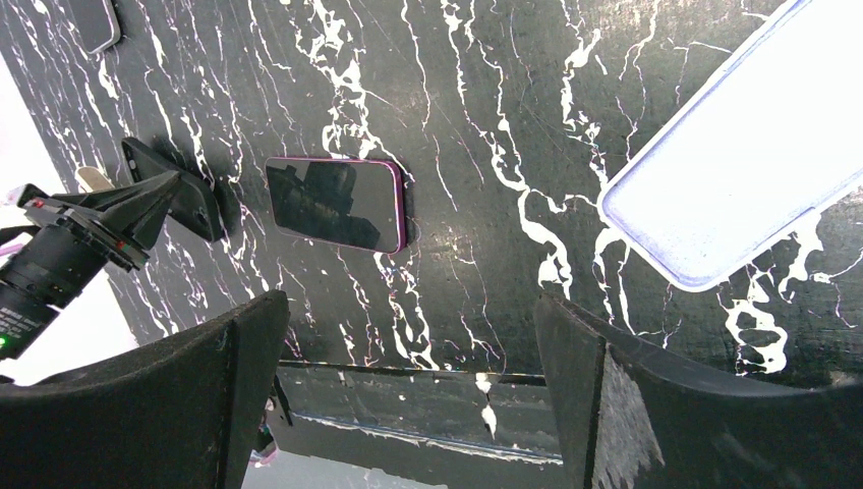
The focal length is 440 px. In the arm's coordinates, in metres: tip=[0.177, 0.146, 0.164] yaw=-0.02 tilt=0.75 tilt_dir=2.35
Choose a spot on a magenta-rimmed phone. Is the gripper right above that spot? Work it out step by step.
Magenta-rimmed phone: pixel (338, 204)
Going straight down, the gripper lands at: (555, 201)
Error right in the picture ≈ -0.174 m
Error up in the picture ≈ -0.026 m
Picture right, in the arm's axes = (cos(yaw), sin(yaw)) = (cos(-0.02), sin(-0.02)) = (1.000, -0.020)
Picture up, in the arm's axes = (-sin(yaw), cos(yaw)) = (0.020, 1.000)
Move = error right · picture right + error up · picture up = -0.174 · (1.000, -0.020) + (-0.026) · (0.020, 1.000) = (-0.175, -0.023) m
New position = tip + move = (0.177, 0.146) + (-0.175, -0.023) = (0.002, 0.123) m
Distance to move = √((-0.175)² + (-0.023)²) = 0.177 m
Lined up (within 0.02 m)? 0.177 ≥ 0.02, so no
